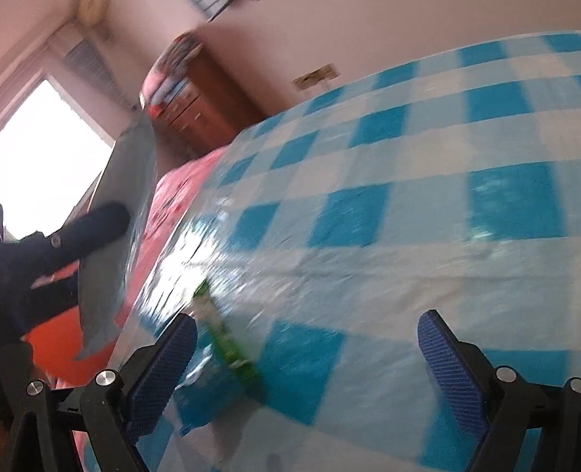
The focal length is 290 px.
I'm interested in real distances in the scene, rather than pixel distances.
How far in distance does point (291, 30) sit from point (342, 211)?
5.282 feet

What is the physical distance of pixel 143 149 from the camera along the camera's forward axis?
0.446ft

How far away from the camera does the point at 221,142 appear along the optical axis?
2285mm

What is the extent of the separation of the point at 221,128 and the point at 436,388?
2.269 metres

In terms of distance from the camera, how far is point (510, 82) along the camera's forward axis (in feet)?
0.578

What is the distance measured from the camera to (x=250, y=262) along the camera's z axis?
25.0 centimetres

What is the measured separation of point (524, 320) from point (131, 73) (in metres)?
3.362

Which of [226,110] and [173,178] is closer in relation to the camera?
[173,178]

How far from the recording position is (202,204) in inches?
16.55

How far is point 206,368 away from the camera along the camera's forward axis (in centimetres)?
16.0

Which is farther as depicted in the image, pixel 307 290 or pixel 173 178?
pixel 173 178

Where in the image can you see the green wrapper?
(225, 339)

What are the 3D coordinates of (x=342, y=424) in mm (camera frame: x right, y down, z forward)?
(23, 91, 118)

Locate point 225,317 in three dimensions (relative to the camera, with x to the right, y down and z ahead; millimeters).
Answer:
(-53, 65, 224)

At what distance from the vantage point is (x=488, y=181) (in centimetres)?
14.6

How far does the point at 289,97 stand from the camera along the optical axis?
6.123 ft

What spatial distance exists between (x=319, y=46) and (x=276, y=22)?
29.8 cm

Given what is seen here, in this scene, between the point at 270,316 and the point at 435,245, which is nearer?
the point at 435,245
